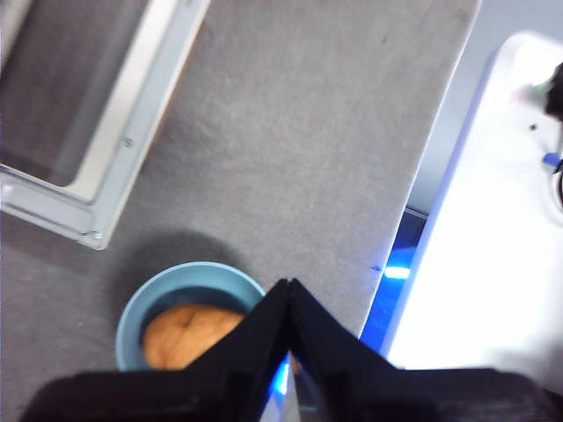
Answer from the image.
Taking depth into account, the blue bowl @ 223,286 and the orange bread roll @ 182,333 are 5.1 cm apart.
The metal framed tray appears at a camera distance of 30.9 cm.
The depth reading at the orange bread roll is 29.6 cm.
